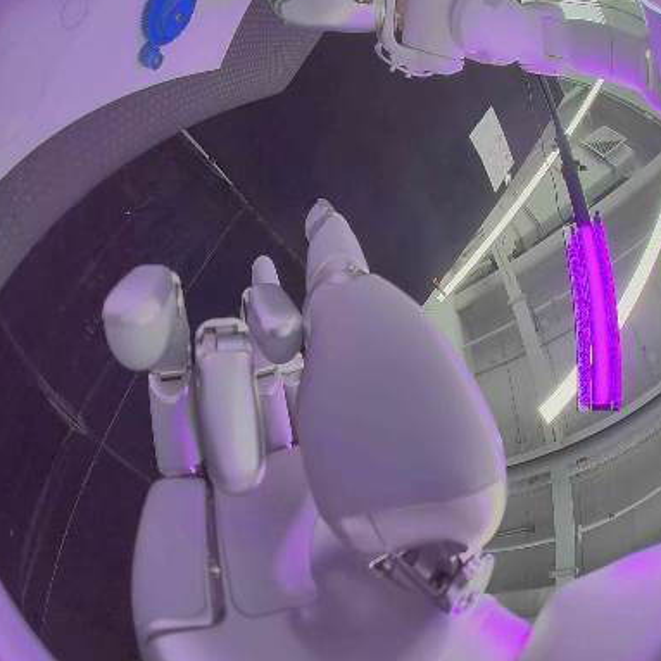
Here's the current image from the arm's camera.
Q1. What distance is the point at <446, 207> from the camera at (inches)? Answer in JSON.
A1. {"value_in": 40.1}

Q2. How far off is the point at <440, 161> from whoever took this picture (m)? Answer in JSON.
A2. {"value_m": 0.908}

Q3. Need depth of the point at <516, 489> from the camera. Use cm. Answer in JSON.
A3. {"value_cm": 146.7}

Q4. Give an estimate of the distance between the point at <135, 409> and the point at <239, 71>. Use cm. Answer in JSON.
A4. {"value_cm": 74.3}

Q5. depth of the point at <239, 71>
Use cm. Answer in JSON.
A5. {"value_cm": 30.3}

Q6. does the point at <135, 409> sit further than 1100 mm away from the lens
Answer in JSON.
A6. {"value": false}

